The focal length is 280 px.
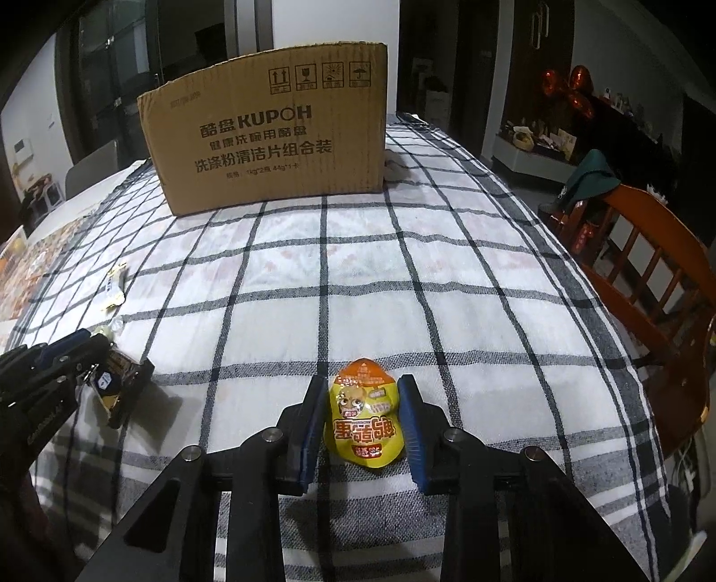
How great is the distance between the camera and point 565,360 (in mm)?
137

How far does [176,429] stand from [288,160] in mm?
227

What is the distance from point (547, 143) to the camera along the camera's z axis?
5.211ft

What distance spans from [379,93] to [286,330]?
198mm

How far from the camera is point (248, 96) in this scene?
6.38 inches

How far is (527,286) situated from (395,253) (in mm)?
102

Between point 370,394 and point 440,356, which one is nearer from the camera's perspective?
point 370,394

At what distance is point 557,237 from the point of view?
346mm

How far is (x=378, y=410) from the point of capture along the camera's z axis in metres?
0.107

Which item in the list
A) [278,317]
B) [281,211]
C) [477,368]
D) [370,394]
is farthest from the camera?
[281,211]

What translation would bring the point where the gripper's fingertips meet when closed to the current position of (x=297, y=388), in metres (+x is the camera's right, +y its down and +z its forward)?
(-0.034, 0.004, 0.002)

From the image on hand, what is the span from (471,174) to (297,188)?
21.7 cm

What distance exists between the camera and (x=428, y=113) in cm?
268.5

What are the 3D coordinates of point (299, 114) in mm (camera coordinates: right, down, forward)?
(-52, -161, 184)

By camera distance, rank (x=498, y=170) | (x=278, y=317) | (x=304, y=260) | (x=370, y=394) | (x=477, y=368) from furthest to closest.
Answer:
1. (x=498, y=170)
2. (x=304, y=260)
3. (x=278, y=317)
4. (x=477, y=368)
5. (x=370, y=394)

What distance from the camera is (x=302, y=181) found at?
0.237 m

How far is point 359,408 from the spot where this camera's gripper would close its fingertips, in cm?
2.2

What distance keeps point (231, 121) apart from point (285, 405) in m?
0.227

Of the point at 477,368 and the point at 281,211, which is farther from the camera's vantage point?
the point at 281,211

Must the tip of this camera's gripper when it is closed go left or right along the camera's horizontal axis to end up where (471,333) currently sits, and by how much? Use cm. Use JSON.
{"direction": "right", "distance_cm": 6.2}

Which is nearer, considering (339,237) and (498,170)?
(339,237)

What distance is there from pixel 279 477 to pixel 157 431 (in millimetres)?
101

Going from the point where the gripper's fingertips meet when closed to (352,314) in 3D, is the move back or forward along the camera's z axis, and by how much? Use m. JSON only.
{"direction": "forward", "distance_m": 0.032}

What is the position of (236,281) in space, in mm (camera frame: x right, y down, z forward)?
(-89, -19, 180)

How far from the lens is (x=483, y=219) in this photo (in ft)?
0.759

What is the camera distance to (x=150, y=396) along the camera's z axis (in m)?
0.121

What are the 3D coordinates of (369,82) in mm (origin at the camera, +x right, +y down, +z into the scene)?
(6, -181, 166)
